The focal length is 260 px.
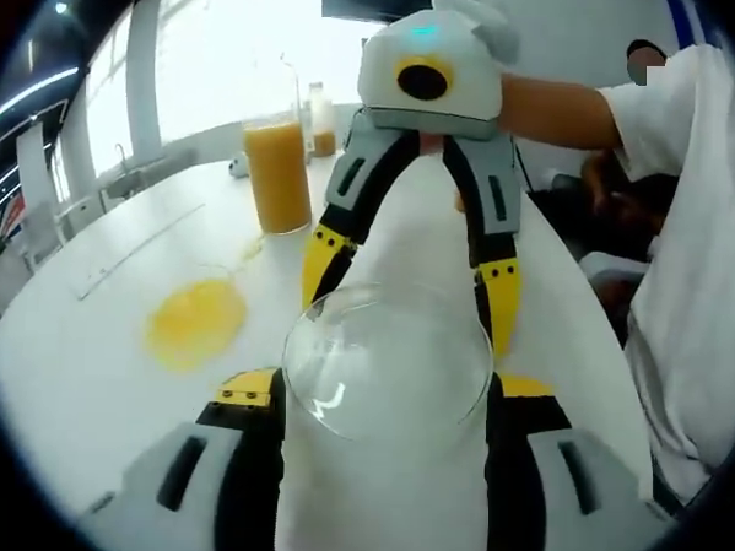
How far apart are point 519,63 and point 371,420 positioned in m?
1.219

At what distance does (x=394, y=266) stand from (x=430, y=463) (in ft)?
0.524

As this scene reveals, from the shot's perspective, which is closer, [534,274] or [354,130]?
[354,130]

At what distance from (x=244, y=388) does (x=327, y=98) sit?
27.78 inches

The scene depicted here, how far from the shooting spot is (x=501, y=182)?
0.400 ft

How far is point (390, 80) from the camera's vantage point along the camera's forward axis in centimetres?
9.4

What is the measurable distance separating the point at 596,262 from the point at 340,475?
0.507m

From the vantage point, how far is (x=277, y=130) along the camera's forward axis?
21.8 centimetres

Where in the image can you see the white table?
(76,371)

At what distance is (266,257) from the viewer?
0.807 feet

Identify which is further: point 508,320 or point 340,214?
point 340,214

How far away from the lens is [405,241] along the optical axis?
258mm

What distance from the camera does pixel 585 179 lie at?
26.16 inches

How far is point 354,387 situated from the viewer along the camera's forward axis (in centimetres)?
12.9

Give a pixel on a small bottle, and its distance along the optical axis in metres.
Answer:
(325, 119), 0.592 metres

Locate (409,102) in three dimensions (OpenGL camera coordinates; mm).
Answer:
(20, 84, -105)

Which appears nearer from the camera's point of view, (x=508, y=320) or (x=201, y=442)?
(x=201, y=442)

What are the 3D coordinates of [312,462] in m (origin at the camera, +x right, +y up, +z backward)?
(-0.027, -0.089, -0.098)

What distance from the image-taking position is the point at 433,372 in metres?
0.132
